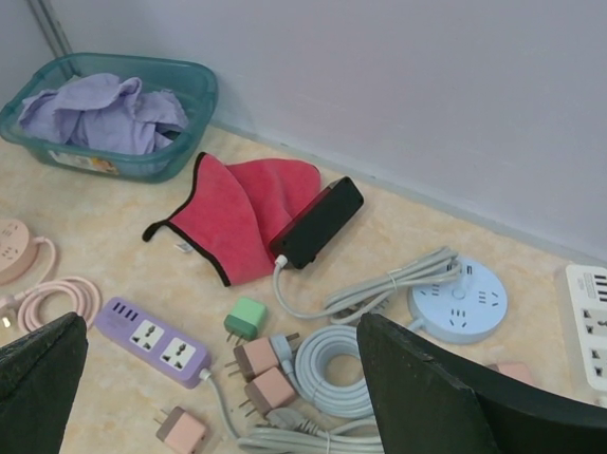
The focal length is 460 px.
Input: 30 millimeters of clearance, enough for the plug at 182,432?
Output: no
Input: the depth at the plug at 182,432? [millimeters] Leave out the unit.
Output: 505
